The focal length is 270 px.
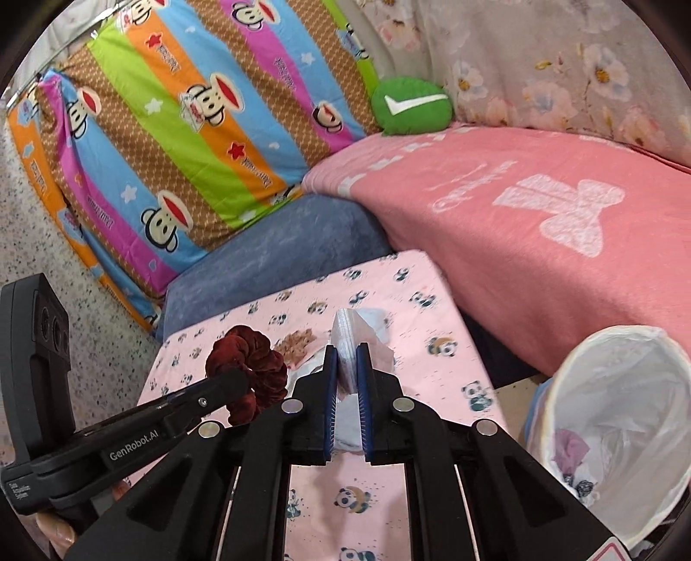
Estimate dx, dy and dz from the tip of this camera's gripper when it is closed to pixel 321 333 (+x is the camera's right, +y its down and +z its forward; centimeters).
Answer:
(-3.9, 2.6, 26.1)

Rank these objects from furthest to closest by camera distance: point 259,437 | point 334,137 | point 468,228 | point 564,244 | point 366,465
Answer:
point 334,137 > point 468,228 > point 564,244 > point 366,465 > point 259,437

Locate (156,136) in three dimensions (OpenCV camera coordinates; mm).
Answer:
(-625, -508, 601)

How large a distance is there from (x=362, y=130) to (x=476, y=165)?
0.66 metres

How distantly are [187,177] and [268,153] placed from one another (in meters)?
0.31

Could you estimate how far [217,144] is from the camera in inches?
29.19

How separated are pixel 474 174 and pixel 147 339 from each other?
1.14m

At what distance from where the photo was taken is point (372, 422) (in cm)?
7.3

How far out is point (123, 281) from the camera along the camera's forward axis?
0.73m

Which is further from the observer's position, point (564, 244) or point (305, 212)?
point (305, 212)

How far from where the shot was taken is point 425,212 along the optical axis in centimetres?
47.9

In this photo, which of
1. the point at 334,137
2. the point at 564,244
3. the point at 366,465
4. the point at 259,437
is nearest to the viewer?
the point at 259,437

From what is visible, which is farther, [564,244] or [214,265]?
[214,265]

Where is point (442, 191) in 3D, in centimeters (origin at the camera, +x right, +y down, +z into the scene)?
(18.9, -19.8, 48.5)

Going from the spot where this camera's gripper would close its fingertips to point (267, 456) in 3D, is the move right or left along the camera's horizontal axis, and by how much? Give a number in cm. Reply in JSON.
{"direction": "left", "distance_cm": 2.2}

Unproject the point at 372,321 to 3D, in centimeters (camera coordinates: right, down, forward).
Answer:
(3.0, 3.7, 31.9)

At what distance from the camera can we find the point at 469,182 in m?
0.48

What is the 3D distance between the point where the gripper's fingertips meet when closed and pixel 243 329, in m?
0.08

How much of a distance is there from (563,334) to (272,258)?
0.67 m

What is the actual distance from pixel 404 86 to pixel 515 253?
1.01 metres

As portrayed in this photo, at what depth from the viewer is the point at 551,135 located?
1.816 ft

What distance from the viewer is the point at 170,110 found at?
1.922 feet

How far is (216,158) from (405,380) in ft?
2.95

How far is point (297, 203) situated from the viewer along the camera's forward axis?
38.61 inches

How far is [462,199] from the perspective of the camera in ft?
1.45

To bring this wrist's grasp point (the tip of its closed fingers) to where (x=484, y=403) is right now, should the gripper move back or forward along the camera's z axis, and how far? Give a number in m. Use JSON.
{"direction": "forward", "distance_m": 0.097}

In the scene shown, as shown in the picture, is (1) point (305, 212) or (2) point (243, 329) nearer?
(2) point (243, 329)
